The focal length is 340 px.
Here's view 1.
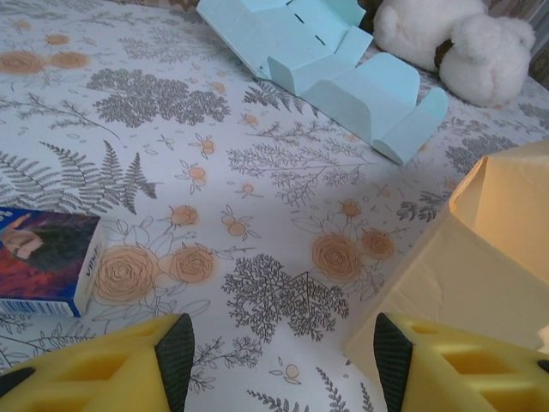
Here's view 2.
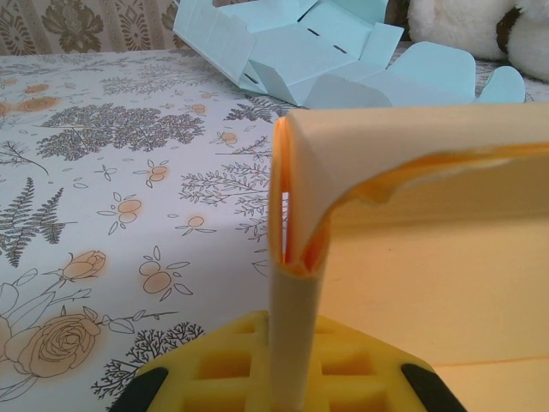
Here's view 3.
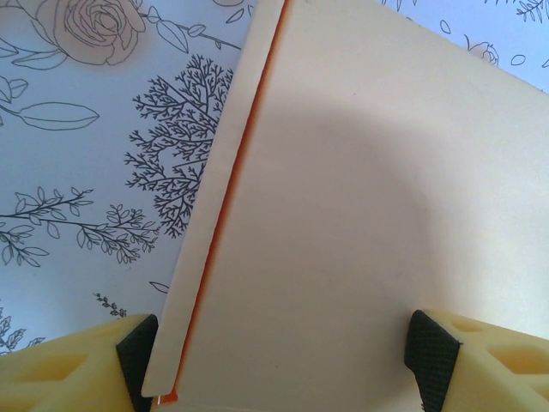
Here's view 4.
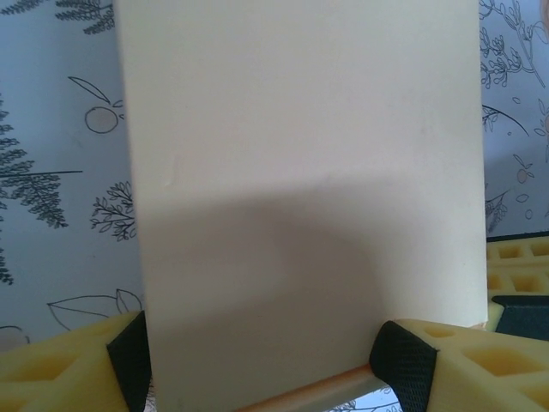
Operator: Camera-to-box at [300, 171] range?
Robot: 3.1 inches
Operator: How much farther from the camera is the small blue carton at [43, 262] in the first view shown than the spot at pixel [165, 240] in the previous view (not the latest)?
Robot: 2.3 inches
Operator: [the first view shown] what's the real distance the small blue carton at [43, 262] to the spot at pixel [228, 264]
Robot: 4.1 inches
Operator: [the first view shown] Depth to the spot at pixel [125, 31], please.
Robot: 14.9 inches
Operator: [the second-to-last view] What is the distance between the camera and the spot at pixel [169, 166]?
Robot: 4.2 inches
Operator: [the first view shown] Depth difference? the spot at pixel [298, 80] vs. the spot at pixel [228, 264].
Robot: 7.1 inches
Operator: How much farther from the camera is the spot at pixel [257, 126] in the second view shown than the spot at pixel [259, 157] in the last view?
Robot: 7.7 inches
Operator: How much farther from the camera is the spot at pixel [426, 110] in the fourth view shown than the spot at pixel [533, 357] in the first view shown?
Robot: 1.1 inches
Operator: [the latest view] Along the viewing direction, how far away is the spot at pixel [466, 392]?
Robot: 2.6 inches
